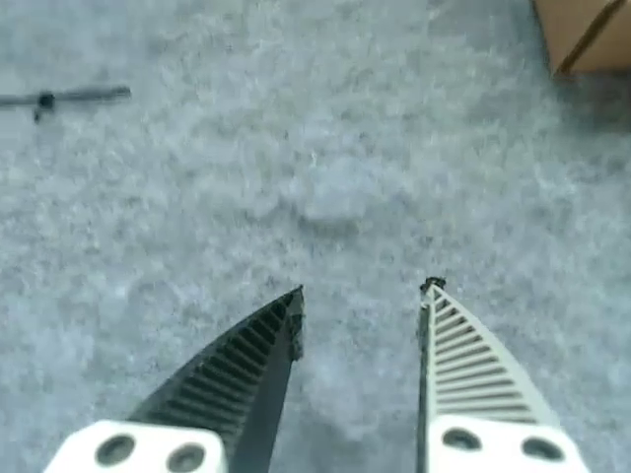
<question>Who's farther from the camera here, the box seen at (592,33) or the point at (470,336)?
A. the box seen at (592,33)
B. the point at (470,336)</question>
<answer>A.</answer>
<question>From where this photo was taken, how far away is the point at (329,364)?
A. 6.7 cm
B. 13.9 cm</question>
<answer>B.</answer>
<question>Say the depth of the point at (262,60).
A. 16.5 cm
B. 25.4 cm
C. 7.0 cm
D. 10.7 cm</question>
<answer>A.</answer>
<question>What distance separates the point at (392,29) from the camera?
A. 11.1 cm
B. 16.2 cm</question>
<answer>B.</answer>
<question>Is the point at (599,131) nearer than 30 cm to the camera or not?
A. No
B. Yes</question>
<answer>B.</answer>
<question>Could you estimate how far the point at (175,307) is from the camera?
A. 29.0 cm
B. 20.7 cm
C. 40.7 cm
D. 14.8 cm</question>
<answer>D.</answer>
